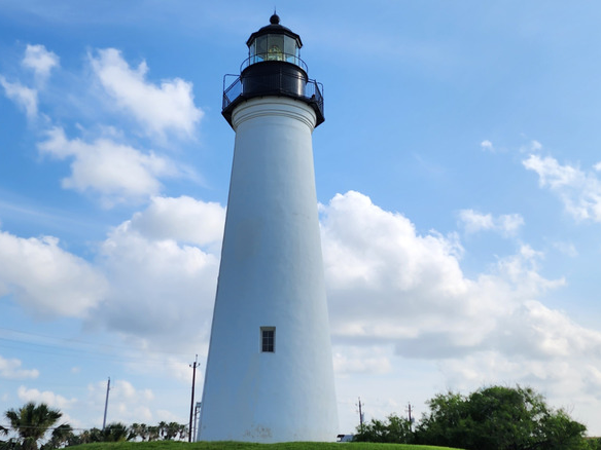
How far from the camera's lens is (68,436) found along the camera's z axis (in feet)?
114

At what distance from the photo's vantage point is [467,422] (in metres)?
21.8

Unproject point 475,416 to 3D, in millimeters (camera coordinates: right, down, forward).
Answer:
(6563, 7185, 22516)

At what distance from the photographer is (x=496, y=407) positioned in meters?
22.4

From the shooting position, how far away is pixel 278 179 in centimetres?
2124

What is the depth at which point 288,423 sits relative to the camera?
18264mm

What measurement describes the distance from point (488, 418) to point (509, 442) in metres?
1.03

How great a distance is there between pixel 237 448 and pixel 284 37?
15.7 metres

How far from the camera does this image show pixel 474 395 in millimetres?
23208

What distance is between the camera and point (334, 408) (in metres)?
19.8

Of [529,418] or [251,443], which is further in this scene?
[529,418]

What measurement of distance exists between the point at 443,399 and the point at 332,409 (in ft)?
20.1

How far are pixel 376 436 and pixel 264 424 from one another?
5.78 m

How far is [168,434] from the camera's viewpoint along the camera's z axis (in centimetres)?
6325

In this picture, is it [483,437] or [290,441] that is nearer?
[290,441]

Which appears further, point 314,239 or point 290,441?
point 314,239

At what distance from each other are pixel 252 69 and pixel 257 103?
5.28 feet

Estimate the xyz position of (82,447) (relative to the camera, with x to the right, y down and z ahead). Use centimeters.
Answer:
(-673, 688, 1819)

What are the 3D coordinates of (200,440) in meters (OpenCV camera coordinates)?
(-3.19, 6.83, 18.79)

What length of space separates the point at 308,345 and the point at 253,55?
1178cm

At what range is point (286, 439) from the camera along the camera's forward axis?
712 inches
